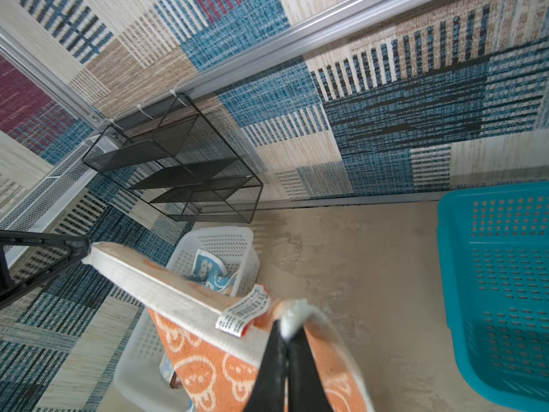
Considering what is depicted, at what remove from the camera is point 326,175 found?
1.962 ft

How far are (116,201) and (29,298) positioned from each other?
11.44 inches

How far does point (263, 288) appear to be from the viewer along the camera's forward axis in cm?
13.3

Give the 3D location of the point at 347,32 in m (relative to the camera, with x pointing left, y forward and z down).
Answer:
(-0.098, 0.302, -0.217)

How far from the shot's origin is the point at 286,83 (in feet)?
1.44

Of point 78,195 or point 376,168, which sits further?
point 78,195

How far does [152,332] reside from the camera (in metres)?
0.58

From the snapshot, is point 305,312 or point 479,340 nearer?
point 305,312

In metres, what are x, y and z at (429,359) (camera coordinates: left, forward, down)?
(-0.242, 0.349, 0.223)

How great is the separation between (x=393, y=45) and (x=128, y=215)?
0.83m

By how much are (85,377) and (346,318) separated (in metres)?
0.74

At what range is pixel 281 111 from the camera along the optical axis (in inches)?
19.49

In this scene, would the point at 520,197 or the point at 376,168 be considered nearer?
the point at 520,197

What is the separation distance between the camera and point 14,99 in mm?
586

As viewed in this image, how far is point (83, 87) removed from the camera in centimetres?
61.9

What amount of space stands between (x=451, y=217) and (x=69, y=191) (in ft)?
2.71

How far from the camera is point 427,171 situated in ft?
1.59

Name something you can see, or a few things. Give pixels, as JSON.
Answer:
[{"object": "small white care label", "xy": [244, 313]}]
